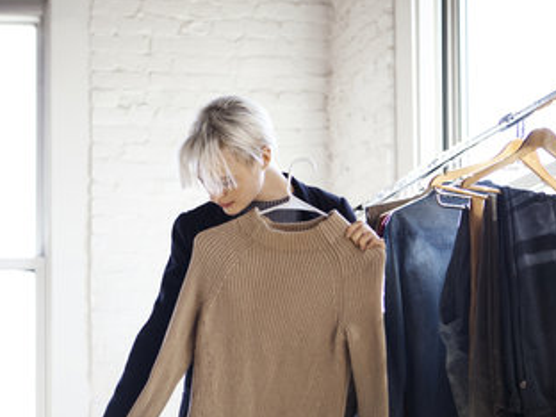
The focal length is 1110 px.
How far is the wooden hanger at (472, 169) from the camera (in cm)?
250.8
